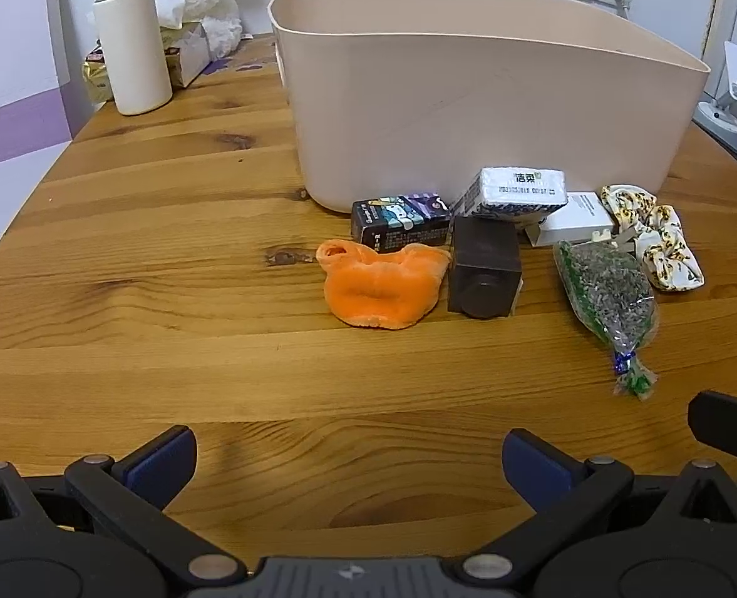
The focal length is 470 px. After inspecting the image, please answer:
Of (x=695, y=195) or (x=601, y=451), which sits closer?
(x=601, y=451)

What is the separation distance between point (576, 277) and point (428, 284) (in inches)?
2.99

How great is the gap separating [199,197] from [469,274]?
7.73 inches

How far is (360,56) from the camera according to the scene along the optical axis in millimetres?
197

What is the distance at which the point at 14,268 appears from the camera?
25.8cm

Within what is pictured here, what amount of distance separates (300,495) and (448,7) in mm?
393

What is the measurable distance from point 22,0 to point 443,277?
724 mm

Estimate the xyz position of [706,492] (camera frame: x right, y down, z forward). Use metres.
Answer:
(0.072, 0.040, 0.073)

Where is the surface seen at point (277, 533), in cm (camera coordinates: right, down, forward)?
(-3.3, 8.6, 15.4)

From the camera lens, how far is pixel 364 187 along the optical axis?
0.848 ft

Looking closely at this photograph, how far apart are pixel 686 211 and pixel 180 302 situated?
37.0 cm

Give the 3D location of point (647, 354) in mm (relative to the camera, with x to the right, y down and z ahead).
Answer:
(145, 28, 211)

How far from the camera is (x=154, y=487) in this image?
105 millimetres

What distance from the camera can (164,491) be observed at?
110 millimetres

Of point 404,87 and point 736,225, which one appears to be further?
point 736,225

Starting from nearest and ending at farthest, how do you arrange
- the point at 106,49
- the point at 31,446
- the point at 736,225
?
the point at 31,446 < the point at 736,225 < the point at 106,49

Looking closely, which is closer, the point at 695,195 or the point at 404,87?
the point at 404,87

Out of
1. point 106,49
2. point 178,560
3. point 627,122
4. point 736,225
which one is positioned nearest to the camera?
point 178,560

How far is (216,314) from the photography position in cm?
22.8

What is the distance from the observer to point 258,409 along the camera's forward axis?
0.626 feet

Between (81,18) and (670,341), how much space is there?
0.850 metres

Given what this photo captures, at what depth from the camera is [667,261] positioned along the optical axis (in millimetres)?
238

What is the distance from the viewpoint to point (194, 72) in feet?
1.591
